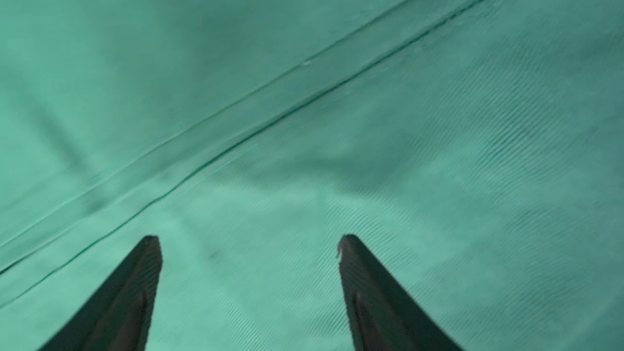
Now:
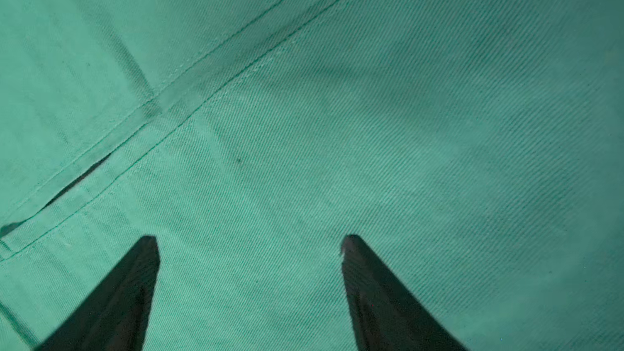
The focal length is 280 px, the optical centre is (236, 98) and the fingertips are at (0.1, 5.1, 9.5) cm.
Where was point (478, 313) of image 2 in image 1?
out of view
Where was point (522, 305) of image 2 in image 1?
out of view
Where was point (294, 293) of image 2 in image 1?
out of view
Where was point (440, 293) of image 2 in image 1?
out of view
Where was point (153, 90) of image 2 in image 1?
[99, 175]
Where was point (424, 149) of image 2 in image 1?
[428, 244]
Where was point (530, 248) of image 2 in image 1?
[525, 342]
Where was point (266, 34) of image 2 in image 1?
[250, 117]
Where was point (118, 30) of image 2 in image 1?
[45, 101]
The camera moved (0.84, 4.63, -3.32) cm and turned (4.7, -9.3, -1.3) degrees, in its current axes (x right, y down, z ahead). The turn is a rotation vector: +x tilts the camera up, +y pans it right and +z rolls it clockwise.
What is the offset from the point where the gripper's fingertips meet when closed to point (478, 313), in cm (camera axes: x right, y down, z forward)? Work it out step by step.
In image 1: out of view, so can't triangulate
Depth by eye ≈ 14.0 cm
Right of the camera ≈ 12.1 cm
Down from the camera ≈ 10.1 cm
From the fingertips = (right, down, depth) - fingertips = (12.1, 10.1, 14.0) - (0.1, 5.1, 9.5) = (12.0, 5.0, 4.5) cm
Between the fingers? no
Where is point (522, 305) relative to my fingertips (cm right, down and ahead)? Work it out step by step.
In image 1: out of view, so can't triangulate
Depth by eye ≈ 13.3 cm
Right of the camera ≈ 13.6 cm
Down from the camera ≈ 9.2 cm
From the fingertips = (right, down, depth) - fingertips = (13.6, 9.2, 13.3) - (0.1, 5.1, 9.5) = (13.5, 4.1, 3.8) cm
Between the fingers? no
